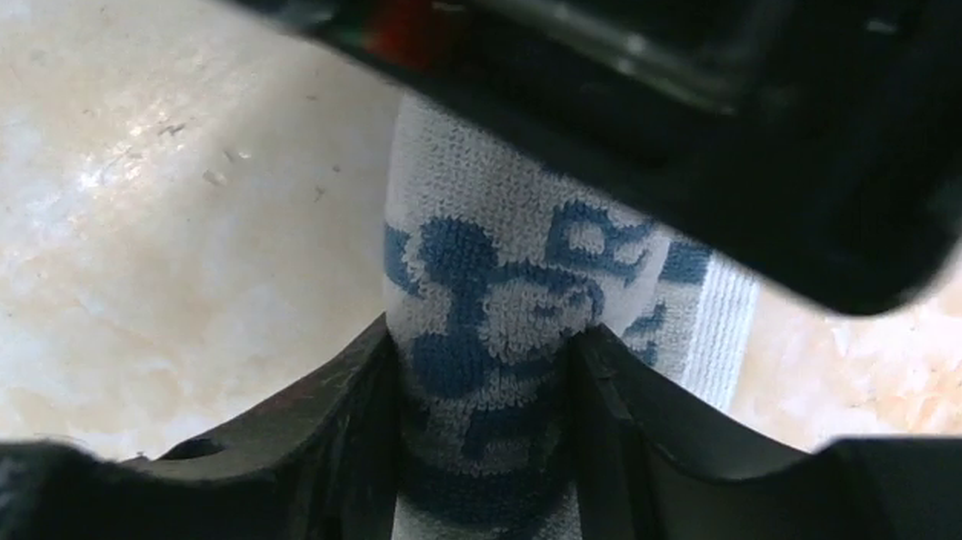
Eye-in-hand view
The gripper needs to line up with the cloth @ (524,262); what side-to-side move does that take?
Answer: To be in line with the cloth @ (524,262), the fingertips should slide 0.7cm to the right.
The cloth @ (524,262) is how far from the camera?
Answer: The cloth @ (524,262) is at a depth of 11.5cm.
